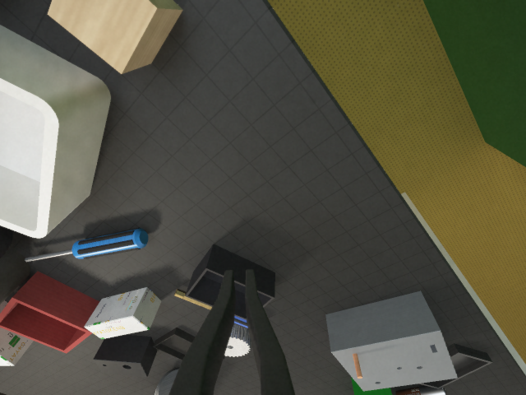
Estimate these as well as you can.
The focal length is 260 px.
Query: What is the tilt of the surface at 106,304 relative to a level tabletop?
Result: 90 degrees
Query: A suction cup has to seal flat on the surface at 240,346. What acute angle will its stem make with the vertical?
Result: 0 degrees
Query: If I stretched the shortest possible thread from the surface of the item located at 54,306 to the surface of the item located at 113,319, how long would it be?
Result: 4 millimetres
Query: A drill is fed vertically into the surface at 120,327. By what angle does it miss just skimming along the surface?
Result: 90 degrees
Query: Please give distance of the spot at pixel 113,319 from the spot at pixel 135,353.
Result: 107 millimetres
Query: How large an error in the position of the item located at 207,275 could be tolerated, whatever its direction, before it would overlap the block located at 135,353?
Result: 171 millimetres
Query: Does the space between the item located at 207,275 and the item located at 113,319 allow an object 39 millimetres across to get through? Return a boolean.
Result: true
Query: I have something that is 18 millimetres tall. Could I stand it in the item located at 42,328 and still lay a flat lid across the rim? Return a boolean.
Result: true
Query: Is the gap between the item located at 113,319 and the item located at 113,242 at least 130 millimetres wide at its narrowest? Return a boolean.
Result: false
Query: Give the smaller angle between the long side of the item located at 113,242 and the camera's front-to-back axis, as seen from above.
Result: 69 degrees
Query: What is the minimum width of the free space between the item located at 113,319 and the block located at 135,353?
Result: 61 millimetres
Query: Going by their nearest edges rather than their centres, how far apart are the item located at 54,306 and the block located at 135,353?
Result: 31 millimetres
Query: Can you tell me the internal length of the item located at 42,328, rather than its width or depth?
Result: 79 millimetres
